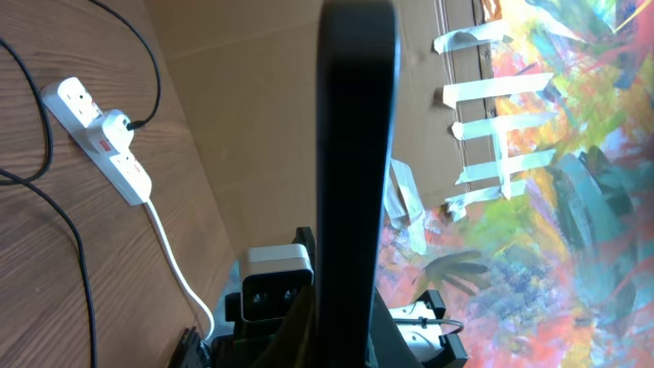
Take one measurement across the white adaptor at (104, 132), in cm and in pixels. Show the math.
Physical span ≈ 19.6 cm
Endpoints: (61, 82), (151, 187)
Span in pixels = √((151 − 61)² + (187 − 82)²) = 138 px
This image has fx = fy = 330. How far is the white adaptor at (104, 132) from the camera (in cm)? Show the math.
Depth = focal length × physical span ÷ span in pixels = 330 × 19.6 ÷ 138 = 46.9 cm
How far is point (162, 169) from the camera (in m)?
0.686
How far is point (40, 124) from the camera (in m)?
0.396
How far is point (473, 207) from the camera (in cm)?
103.6
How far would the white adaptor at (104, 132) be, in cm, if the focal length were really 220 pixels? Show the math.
Depth = focal length × physical span ÷ span in pixels = 220 × 19.6 ÷ 138 = 31.2 cm
